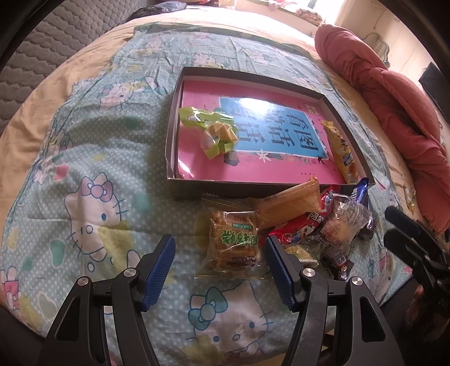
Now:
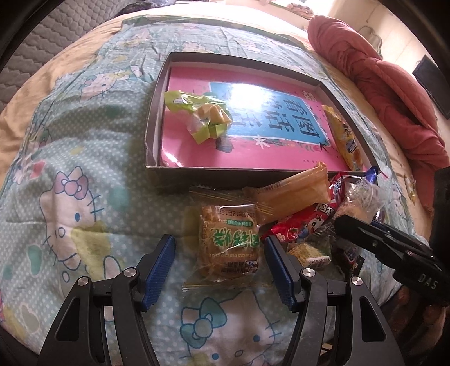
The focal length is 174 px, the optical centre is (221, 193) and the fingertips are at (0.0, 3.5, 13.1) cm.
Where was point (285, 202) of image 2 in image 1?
[281, 210]
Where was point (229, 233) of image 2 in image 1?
[233, 234]
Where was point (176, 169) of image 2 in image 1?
[191, 181]
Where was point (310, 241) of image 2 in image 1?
[302, 245]
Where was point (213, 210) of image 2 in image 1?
[221, 215]
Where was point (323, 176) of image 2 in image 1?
[314, 189]
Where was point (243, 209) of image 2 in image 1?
[246, 215]
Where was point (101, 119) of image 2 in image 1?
[120, 129]
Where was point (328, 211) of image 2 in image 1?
[319, 219]
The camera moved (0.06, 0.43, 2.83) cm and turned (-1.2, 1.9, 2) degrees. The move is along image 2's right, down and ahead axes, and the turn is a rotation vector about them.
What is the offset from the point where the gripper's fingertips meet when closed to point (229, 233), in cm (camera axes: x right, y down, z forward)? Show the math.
Match in image 1: (233, 234)
Lens distortion: small
Corrected for the turn = (233, 234) rotated by (1.2, -1.9, -2) degrees = (229, 230)
Parallax in y = 230 - 233 = -3 px, too small to triangulate
Depth ~ 10.5 cm
Right of the camera = (x - centre x) * depth / focal length = (229 - 221) * 10.5 / 174 = 0.5 cm
Down from the camera = (y - centre y) * depth / focal length = (233 - 193) * 10.5 / 174 = 2.4 cm
Offset = (right, down, depth) - fingertips = (0.5, 2.4, 10.5) - (0.0, 3.5, 13.1) = (0.5, -1.1, -2.6) cm
Between the fingers? maybe
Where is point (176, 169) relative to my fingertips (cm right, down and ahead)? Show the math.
Match in image 1: (191, 181)
Lens distortion: small
Corrected for the turn = (191, 181) rotated by (1.2, -1.9, -2) degrees = (185, 178)
Parallax in x = 185 - 176 = 9 px, too small to triangulate
Depth ~ 11.2 cm
Right of the camera = (x - centre x) * depth / focal length = (176 - 221) * 11.2 / 174 = -2.9 cm
Down from the camera = (y - centre y) * depth / focal length = (169 - 193) * 11.2 / 174 = -1.5 cm
Offset = (right, down, depth) - fingertips = (-2.9, -1.5, 11.2) - (0.0, 3.5, 13.1) = (-2.9, -5.0, -1.9) cm
Between the fingers? no
